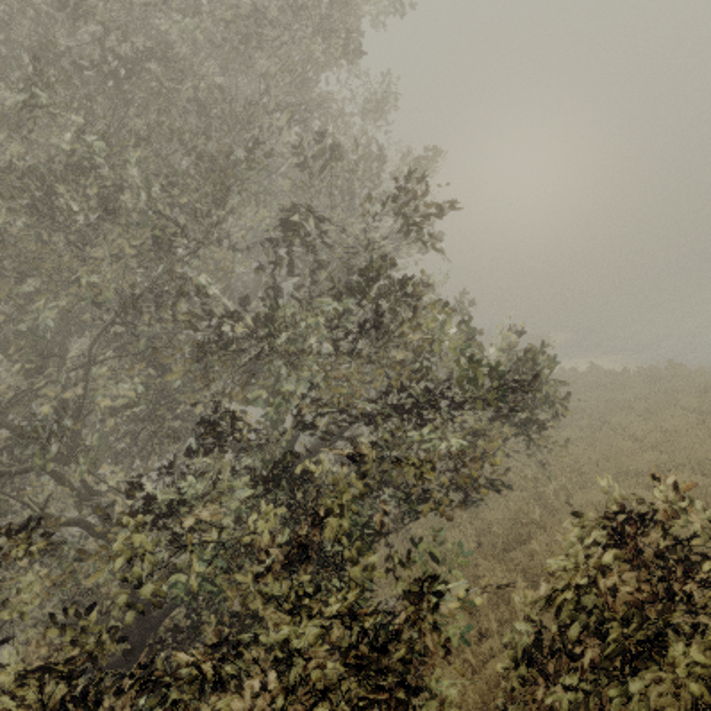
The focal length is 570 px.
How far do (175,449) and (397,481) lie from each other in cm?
561

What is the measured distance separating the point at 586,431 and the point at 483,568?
843cm

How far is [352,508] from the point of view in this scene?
4.70 metres

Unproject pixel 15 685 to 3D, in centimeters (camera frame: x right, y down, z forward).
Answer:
(-242, 230, 421)

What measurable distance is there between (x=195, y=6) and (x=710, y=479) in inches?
536

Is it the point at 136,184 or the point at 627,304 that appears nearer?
the point at 136,184

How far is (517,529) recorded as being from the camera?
13.9m

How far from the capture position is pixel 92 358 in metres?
8.26

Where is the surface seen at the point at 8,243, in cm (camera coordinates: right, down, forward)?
(-417, -135, 653)

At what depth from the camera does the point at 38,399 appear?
776cm

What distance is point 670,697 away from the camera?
5.21 meters

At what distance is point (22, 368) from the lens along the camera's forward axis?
7.91 m

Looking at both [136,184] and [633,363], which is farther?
[633,363]

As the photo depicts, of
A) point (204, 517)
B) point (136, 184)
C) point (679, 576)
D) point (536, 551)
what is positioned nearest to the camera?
point (204, 517)

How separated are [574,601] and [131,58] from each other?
8.40 meters

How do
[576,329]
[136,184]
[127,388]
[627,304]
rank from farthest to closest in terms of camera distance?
[627,304], [576,329], [127,388], [136,184]

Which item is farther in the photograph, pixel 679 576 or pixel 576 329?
pixel 576 329

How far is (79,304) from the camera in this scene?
31.1 feet

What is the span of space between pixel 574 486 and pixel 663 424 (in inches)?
149

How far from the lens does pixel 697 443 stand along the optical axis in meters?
15.4
